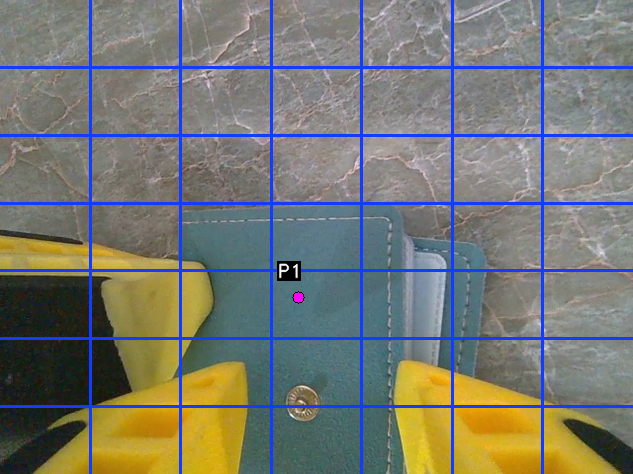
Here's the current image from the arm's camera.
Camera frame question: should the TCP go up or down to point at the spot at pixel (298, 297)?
Up in the wrist-cam view.
